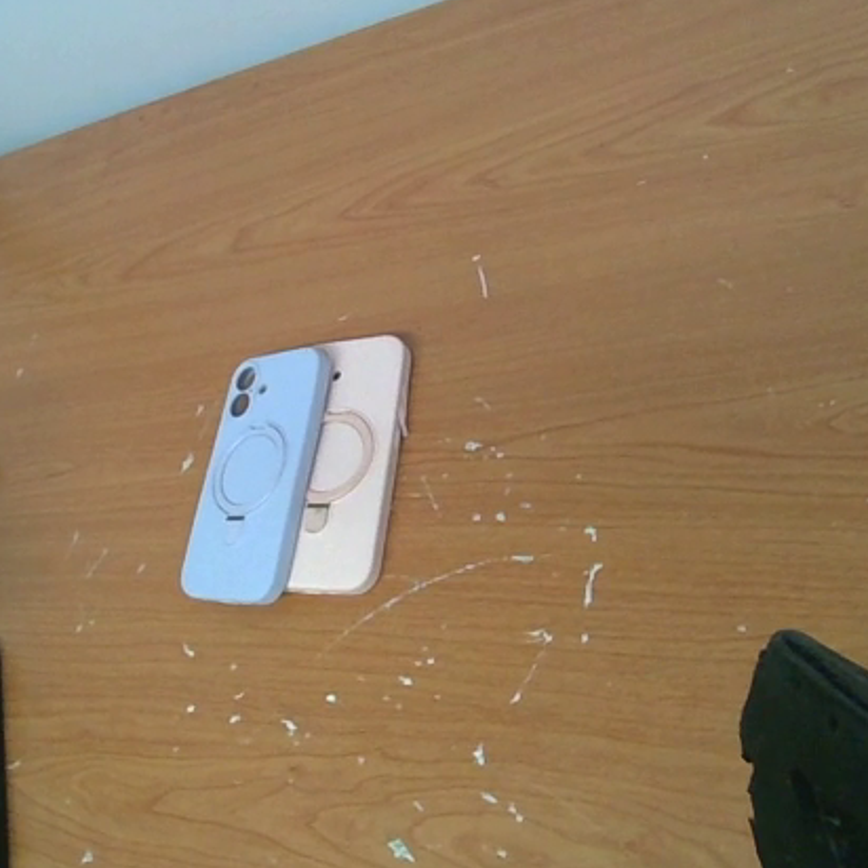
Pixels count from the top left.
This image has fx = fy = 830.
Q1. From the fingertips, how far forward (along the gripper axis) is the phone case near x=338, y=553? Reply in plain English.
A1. That'd be 268 millimetres.

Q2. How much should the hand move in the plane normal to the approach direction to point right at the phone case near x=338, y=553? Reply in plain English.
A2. You'd move 6 millimetres to the left and 211 millimetres down.

